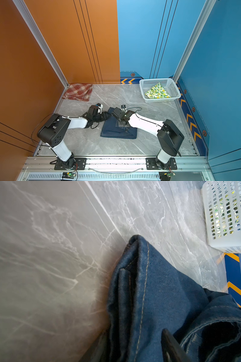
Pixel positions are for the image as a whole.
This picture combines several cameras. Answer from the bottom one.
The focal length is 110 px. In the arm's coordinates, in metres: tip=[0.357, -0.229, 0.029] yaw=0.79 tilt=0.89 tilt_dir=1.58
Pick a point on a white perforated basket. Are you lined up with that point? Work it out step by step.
White perforated basket: at (230, 218)
Spot straight below the gripper: (134, 335)
Error right in the picture ≈ 0.304 m
Error up in the picture ≈ 0.209 m
Picture right, in the arm's axes = (cos(yaw), sin(yaw)) = (cos(0.79), sin(0.79)) = (0.704, 0.710)
Picture up, in the arm's axes = (-sin(yaw), cos(yaw)) = (-0.710, 0.704)
Move = error right × picture right + error up × picture up = 0.304 × (0.704, 0.710) + 0.209 × (-0.710, 0.704) = (0.066, 0.363) m
New position = tip + move = (0.357, -0.229) + (0.066, 0.363) = (0.423, 0.134) m
Length of the move = √(0.066² + 0.363²) = 0.369 m
Lined up (within 0.02 m)? 0.369 ≥ 0.02, so no
